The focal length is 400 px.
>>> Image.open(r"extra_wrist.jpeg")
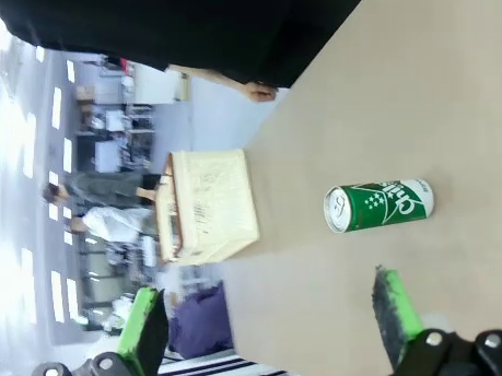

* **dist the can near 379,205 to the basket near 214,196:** 62.2 centimetres.
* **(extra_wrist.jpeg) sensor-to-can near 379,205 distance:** 42.5 centimetres.
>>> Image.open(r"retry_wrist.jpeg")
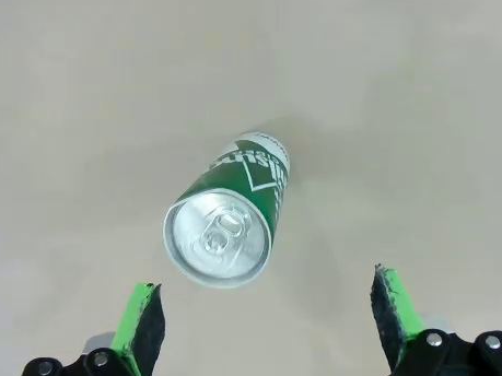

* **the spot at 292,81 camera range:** 29.5 centimetres.
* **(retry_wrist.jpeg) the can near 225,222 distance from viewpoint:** 18.4 centimetres.
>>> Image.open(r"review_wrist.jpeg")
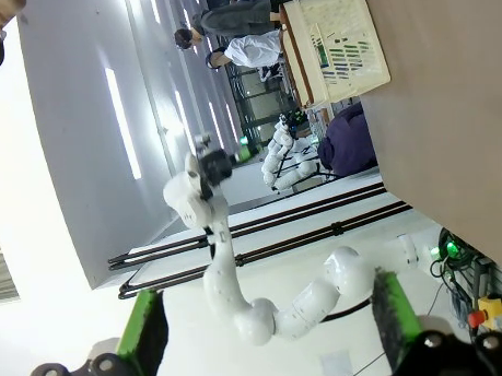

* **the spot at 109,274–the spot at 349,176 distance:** 180.0 centimetres.
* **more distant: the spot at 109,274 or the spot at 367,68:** The spot at 109,274.
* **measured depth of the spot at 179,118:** 497.1 centimetres.
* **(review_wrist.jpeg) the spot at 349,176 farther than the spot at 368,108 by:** 112.7 centimetres.
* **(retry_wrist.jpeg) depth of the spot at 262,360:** 37.9 centimetres.
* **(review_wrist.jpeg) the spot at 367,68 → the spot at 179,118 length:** 431.0 centimetres.
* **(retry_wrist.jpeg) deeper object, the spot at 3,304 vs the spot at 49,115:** The spot at 3,304.
